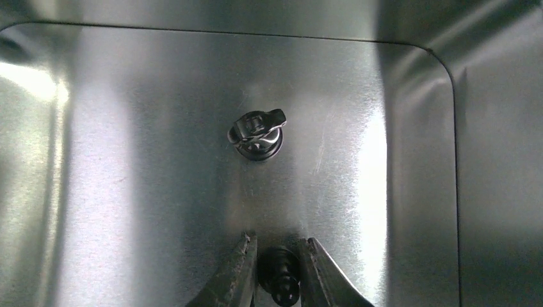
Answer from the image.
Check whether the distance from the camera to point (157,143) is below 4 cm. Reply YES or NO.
NO.
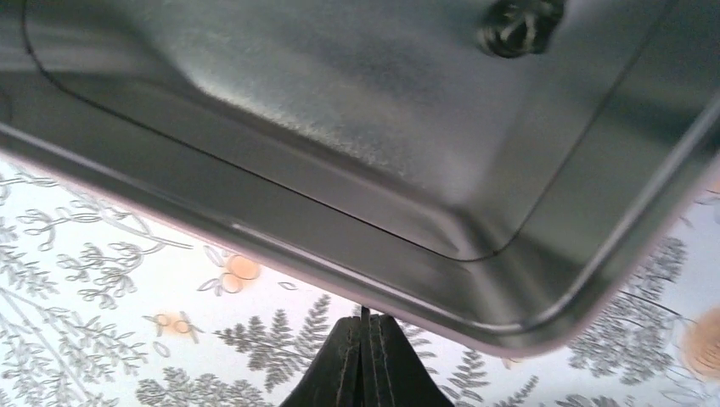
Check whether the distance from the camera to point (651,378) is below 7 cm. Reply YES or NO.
NO.
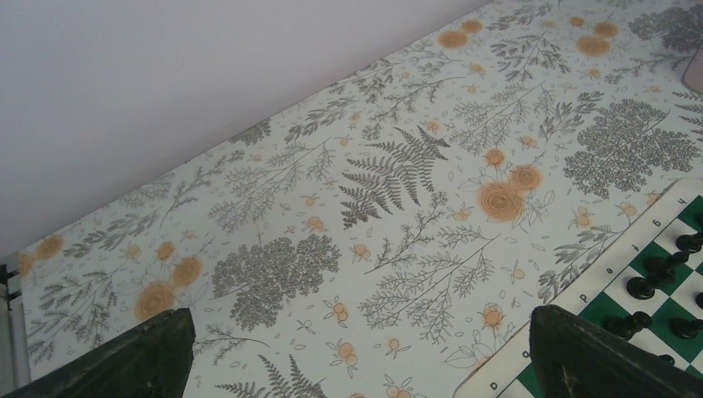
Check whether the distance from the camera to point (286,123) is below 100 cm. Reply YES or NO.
YES.
